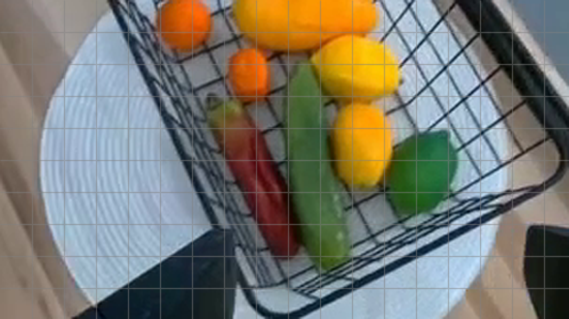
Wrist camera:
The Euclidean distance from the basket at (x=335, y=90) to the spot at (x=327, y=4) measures 6.8 cm.
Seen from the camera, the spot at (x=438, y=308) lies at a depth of 47.2 cm.
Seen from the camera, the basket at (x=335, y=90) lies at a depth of 48.5 cm.
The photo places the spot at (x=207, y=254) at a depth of 9.3 cm.
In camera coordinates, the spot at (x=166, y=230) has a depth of 47.8 cm.
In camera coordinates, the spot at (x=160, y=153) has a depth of 49.5 cm.
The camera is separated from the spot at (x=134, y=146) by 49.4 cm.
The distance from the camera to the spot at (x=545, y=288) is 9.7 cm.
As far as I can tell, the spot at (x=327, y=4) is 47.7 cm from the camera.
